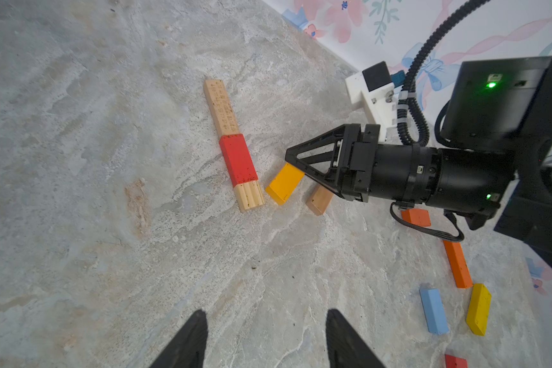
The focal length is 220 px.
Of the two candidates, the yellow-orange block seen at (250, 196) and the red block seen at (232, 144), the one nearest the TCP is the yellow-orange block.
To bring the tool in line with the light blue block seen at (431, 298), nudge it right.
To be level with the light blue block seen at (431, 298), the gripper must still advance 7 inches.
